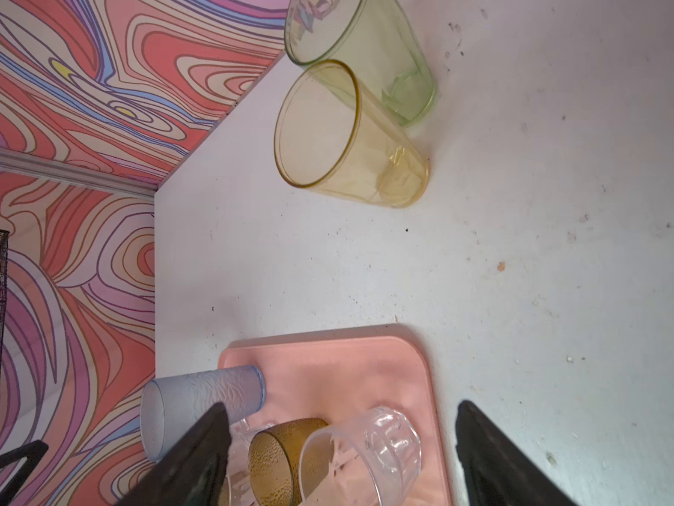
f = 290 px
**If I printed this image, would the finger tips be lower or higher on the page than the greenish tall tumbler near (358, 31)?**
The finger tips are lower in the image.

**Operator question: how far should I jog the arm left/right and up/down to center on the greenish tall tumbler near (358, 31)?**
Shift 1.7 cm to the right and 12.5 cm up.

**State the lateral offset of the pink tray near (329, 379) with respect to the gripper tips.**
Around 0.7 cm to the left.

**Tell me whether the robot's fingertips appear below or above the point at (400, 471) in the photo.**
The robot's fingertips appear above the point at (400, 471) in the photo.

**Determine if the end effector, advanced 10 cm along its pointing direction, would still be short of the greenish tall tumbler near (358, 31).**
Yes.

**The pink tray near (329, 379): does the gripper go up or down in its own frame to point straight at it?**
In the tool frame, pointing straight at the pink tray near (329, 379) requires the gripper to move down.

